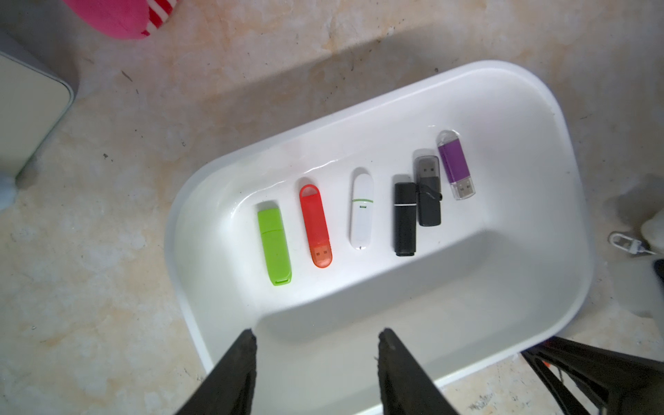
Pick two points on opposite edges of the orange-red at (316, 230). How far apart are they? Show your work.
Real span ~ 6.5 cm
Edges: (307, 184), (324, 267)
Span in the image = sqrt((324 - 307)**2 + (267 - 184)**2) = 85 px
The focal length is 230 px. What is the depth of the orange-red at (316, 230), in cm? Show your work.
Depth = focal length * real span / span in the image = 230 * 6.5 / 85 = 17.6 cm
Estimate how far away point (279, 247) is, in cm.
18.5
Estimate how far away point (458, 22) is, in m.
0.196
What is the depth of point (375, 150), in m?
0.195
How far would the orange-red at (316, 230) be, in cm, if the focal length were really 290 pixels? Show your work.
Depth = focal length * real span / span in the image = 290 * 6.5 / 85 = 22.2 cm
